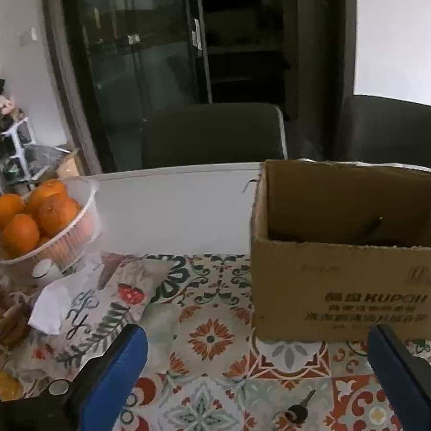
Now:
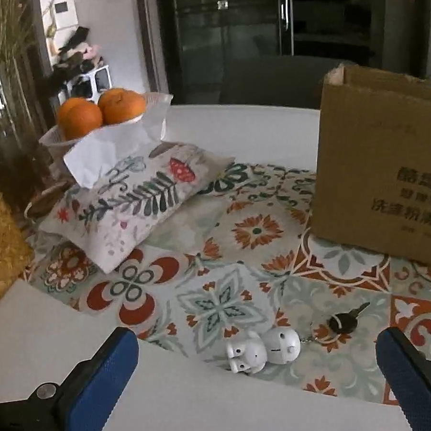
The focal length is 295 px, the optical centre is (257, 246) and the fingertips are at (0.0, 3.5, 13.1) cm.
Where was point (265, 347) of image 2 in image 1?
out of view
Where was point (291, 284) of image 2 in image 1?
[250, 387]
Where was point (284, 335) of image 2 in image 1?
out of view
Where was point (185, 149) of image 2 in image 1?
[127, 269]
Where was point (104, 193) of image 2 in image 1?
[72, 338]
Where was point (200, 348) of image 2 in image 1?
out of view
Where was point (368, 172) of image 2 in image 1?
[298, 299]
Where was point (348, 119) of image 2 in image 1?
[278, 267]
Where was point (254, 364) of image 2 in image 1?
out of view
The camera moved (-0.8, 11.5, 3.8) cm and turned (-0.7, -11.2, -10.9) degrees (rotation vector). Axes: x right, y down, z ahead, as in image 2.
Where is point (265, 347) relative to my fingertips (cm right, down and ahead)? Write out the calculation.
In image 1: out of view, so can't triangulate
Depth: about 18.6 cm
Right of the camera: about 0.6 cm
Down from the camera: about 6.6 cm
Offset = (right, down, depth) - fingertips = (0.6, 6.6, 18.6) - (0.0, 3.5, 13.1) = (0.6, 3.1, 5.5) cm
Would closing now pinch that exact spot? no
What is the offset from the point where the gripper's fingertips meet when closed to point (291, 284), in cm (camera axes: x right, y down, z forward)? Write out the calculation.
In image 1: (250, 387)
Lens distortion: too large to triangulate
Depth: about 25.2 cm
Right of the camera = (x - centre x) * depth / focal length = (291 - 257) * 25.2 / 295 = 2.9 cm
Down from the camera = (y - centre y) * depth / focal length = (284 - 246) * 25.2 / 295 = 3.2 cm
Offset = (right, down, depth) - fingertips = (2.9, 3.2, 25.2) - (0.0, 3.5, 13.1) = (2.9, -0.3, 12.1) cm
Would closing now pinch that exact spot? no
